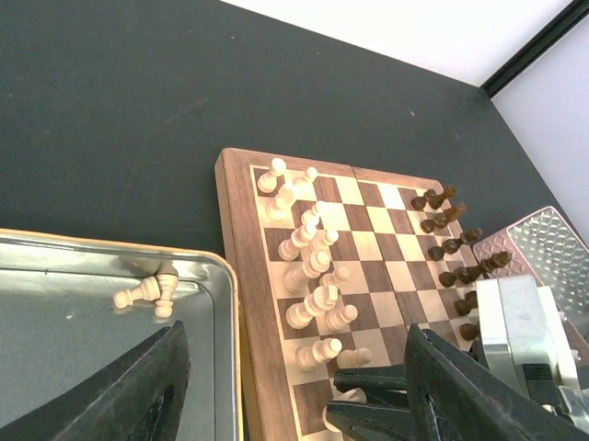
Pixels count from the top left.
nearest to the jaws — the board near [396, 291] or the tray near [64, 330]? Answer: My pick is the tray.
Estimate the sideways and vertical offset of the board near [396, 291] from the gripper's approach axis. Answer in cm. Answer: Go 8.8 cm right and 12.7 cm down.
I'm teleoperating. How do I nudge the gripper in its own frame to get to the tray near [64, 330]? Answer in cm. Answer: It's 14.3 cm left, 8.2 cm down and 9.4 cm forward in the gripper's frame.
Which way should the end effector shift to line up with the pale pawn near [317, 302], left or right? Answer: The answer is right.
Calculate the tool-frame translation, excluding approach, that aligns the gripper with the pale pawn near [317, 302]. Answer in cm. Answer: Move 1.2 cm right and 7.6 cm down.
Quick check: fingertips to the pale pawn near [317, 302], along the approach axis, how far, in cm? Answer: About 11.6 cm, forward only.
